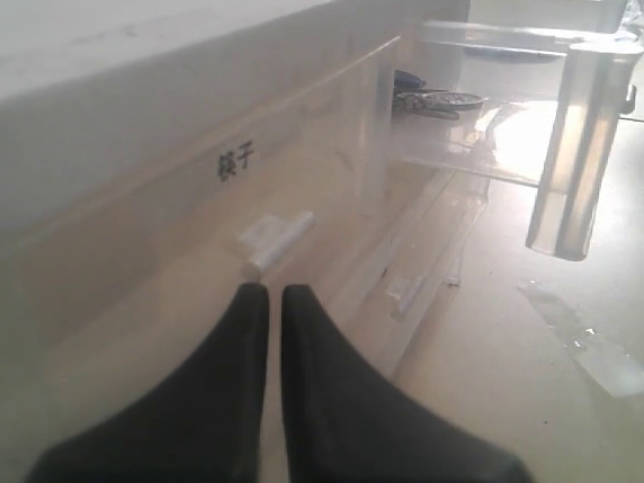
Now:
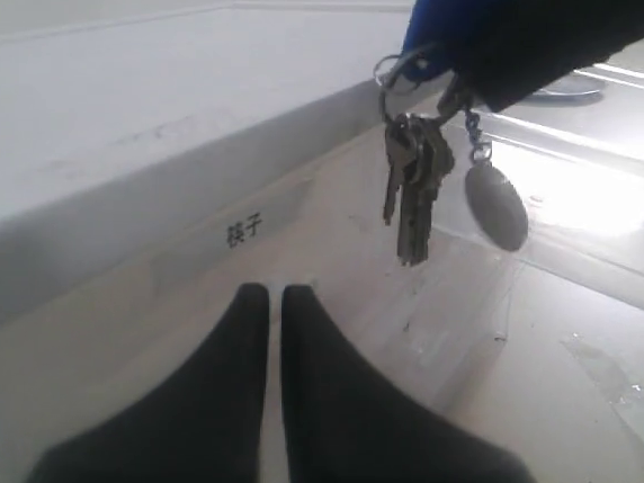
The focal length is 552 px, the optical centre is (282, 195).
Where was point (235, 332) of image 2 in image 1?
on the gripper
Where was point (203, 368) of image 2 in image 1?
on the gripper
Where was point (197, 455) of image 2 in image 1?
on the gripper
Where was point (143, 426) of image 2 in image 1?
on the gripper
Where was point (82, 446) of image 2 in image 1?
on the gripper
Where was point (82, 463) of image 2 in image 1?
on the gripper
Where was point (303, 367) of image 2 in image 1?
on the gripper
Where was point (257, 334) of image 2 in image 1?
on the gripper
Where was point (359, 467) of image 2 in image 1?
on the gripper
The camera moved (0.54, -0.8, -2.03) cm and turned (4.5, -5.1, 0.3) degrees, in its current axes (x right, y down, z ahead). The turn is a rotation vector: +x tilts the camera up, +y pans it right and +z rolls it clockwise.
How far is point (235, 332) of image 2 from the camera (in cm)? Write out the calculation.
In image 1: it moves with the camera, so can't triangulate
Depth ≈ 9.0 cm
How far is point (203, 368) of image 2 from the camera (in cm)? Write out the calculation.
In image 1: it moves with the camera, so can't triangulate
Depth ≈ 7.9 cm
